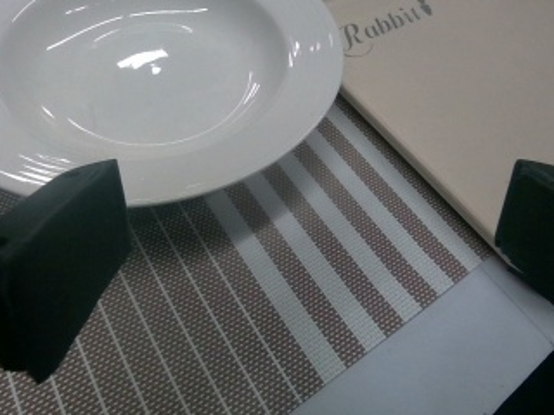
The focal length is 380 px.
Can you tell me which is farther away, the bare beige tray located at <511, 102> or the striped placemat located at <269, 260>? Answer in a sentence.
The bare beige tray is deeper.
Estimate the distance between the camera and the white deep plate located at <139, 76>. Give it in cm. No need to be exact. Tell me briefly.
Roughly 23 cm.
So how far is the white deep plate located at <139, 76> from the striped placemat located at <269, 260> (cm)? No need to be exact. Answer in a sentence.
They're about 14 cm apart.
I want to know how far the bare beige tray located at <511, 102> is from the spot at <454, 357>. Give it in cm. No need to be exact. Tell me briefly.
Best guess: 18 cm.
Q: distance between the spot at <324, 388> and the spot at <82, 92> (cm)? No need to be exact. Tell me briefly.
20 cm or so.
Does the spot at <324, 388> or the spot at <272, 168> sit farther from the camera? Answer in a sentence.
That's the spot at <272, 168>.
